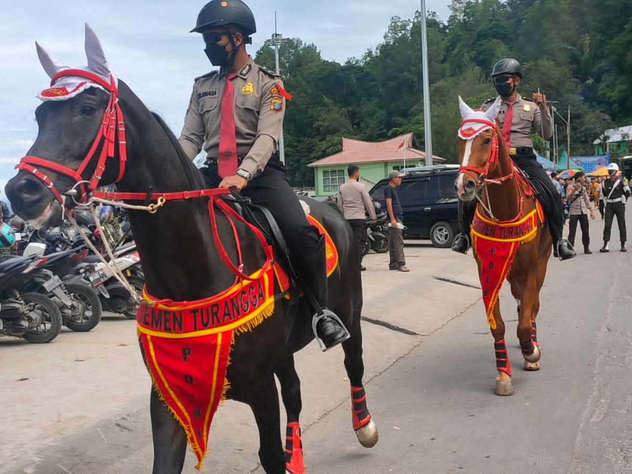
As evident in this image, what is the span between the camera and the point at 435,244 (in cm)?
2001

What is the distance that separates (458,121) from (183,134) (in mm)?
52765

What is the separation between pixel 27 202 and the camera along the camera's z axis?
252 cm

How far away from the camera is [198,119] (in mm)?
4100

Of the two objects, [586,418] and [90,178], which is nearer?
[90,178]

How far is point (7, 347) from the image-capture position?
8.29 metres

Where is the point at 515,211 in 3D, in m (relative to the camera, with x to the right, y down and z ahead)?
(1.86, -0.24, 6.50)

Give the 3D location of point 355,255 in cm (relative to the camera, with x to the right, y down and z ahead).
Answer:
(30, 14, 546)

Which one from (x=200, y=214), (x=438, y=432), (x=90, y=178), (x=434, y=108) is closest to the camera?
(x=90, y=178)

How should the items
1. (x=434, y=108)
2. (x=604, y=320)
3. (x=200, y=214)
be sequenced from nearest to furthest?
(x=200, y=214)
(x=604, y=320)
(x=434, y=108)

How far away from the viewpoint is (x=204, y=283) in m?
3.30

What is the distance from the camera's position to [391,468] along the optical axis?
15.5ft

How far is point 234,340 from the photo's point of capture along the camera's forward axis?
337cm

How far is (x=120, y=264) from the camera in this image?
8.58 metres

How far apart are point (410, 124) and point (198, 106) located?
3004 inches

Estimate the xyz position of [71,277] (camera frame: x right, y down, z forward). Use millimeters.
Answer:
(-3290, 539, 9371)

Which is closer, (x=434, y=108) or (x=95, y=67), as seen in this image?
(x=95, y=67)

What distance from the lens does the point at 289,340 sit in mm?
4307

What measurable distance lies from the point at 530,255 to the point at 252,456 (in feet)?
10.9

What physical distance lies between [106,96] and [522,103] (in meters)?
5.53

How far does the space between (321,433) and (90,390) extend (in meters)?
2.05

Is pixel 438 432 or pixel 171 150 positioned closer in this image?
pixel 171 150

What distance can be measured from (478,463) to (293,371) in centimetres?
141
